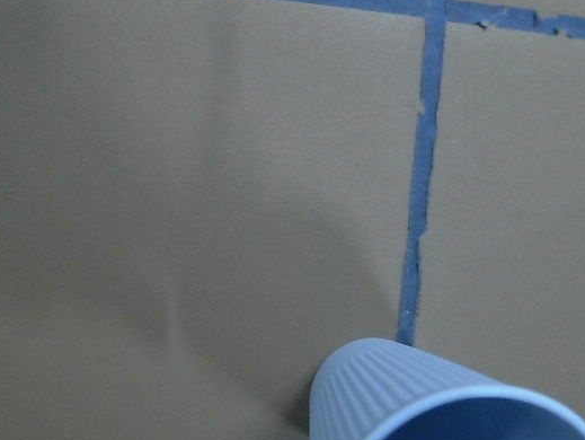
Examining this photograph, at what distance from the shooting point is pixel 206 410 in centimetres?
22.8

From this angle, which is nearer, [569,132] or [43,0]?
[43,0]

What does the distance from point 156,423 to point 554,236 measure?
200mm

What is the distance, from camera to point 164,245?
0.740 feet

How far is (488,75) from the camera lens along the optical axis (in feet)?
0.787

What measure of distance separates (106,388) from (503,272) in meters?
0.185

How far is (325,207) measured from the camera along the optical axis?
23.3cm

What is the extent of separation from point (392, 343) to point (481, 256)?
5.8 centimetres

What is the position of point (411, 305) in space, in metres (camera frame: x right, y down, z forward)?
(0.055, 0.039, 0.238)

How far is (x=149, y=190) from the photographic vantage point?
0.225 meters

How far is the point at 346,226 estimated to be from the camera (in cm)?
23.4

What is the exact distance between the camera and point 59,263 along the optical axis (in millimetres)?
221

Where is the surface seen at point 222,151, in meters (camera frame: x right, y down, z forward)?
(-0.030, -0.029, 0.228)

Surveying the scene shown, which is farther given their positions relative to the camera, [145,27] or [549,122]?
[549,122]

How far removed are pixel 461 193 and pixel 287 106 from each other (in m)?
0.088

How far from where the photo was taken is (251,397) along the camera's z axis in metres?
0.230

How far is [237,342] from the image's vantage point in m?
0.229

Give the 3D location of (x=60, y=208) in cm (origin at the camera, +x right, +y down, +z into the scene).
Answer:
(-9.7, -0.5, 22.1)

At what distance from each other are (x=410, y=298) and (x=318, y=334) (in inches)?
1.78

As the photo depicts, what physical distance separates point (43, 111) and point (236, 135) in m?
0.080

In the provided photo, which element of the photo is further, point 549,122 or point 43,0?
point 549,122
